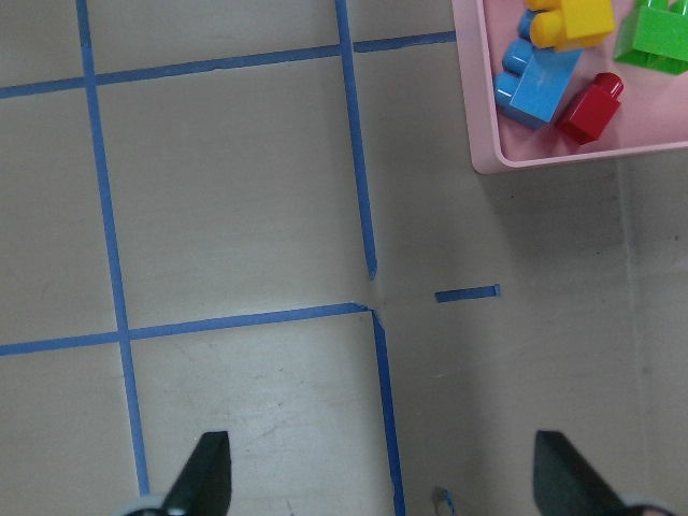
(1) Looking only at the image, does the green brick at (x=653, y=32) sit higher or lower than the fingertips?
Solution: In the image, the green brick at (x=653, y=32) appears higher than the fingertips.
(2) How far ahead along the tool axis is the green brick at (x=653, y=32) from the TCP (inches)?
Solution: Approx. 11.5 in.
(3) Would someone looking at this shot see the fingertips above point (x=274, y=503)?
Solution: Yes.
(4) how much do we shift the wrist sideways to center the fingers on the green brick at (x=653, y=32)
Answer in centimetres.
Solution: Just about 25.2 cm right.
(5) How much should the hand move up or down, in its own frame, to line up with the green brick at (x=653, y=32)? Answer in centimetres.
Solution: Shift 22.5 cm up.
